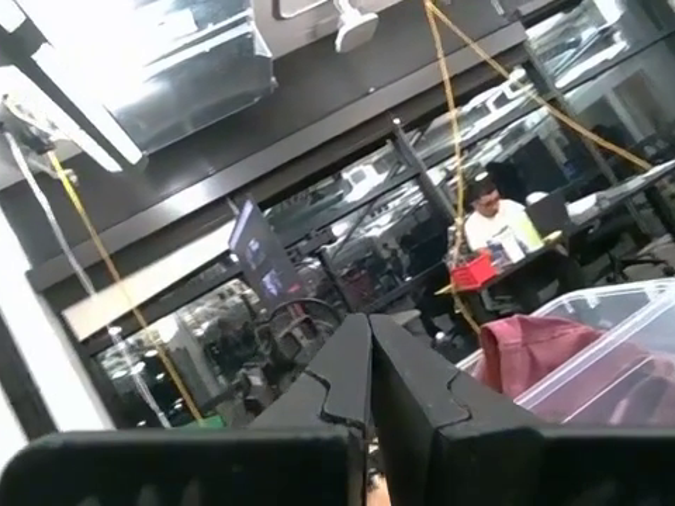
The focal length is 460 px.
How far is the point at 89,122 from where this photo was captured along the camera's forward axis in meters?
1.933

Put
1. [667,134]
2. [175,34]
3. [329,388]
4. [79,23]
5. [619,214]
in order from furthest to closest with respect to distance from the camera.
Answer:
[667,134]
[619,214]
[175,34]
[79,23]
[329,388]

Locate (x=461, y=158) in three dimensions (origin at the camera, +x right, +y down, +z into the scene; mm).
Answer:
(1023, -781, 3774)

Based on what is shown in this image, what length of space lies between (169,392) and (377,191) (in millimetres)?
2297

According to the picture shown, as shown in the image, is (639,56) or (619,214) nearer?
(619,214)

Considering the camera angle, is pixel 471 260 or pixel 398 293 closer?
pixel 471 260

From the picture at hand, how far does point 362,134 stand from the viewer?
365.2 cm

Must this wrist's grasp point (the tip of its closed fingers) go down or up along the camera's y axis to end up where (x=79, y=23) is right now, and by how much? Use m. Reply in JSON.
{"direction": "up", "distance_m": 1.078}

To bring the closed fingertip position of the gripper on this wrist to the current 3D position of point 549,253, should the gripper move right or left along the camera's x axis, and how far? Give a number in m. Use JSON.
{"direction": "right", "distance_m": 1.189}

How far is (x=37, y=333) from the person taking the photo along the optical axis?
127.97 inches

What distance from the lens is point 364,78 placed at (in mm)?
3630

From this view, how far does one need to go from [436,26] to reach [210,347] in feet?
10.453

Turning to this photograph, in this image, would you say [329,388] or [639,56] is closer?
[329,388]

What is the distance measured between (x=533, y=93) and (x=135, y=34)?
3.125 metres

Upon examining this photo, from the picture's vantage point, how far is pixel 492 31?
148.32 inches

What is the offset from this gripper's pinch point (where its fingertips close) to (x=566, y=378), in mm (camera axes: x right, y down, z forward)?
(176, 83, 261)

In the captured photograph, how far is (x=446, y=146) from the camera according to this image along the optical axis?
378.2 cm

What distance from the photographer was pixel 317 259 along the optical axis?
1.773 meters

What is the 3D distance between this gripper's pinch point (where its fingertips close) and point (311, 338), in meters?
0.505

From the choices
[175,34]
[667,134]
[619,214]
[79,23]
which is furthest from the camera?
[667,134]

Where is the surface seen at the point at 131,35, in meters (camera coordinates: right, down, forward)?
(-1.037, -1.092, 2.255)

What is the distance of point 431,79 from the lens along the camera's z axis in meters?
3.685

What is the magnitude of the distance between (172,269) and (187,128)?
1.113 m

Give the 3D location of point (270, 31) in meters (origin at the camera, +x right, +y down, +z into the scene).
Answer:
(-0.473, -1.562, 3.198)

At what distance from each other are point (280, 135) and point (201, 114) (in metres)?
0.704

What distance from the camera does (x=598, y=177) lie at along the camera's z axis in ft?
12.559

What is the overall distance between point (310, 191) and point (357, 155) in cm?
48.8
